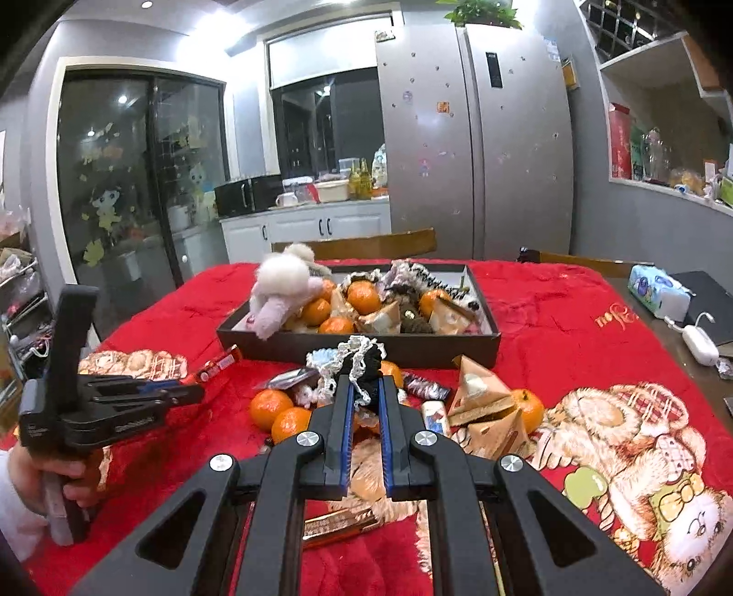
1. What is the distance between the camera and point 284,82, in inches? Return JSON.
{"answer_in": 64.9}
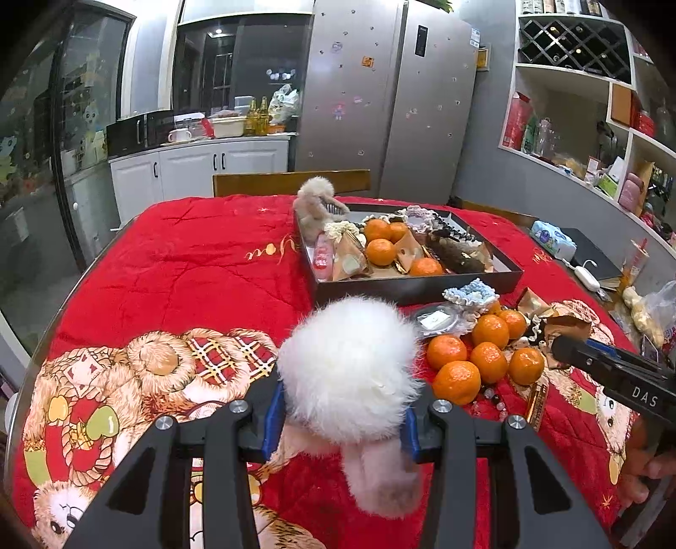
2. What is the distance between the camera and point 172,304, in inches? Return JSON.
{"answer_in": 9.3}
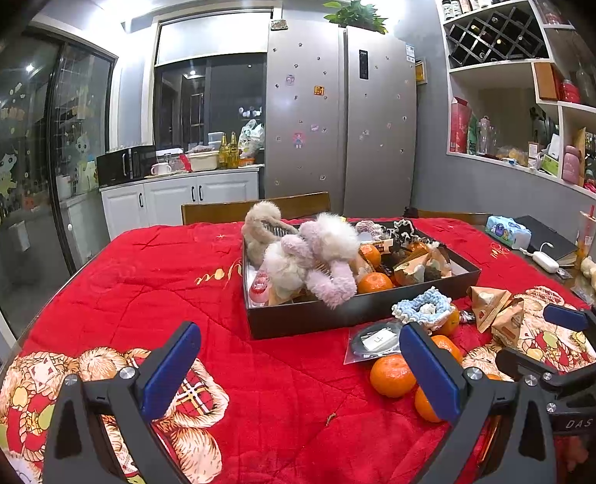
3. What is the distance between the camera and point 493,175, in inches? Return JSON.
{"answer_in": 29.7}
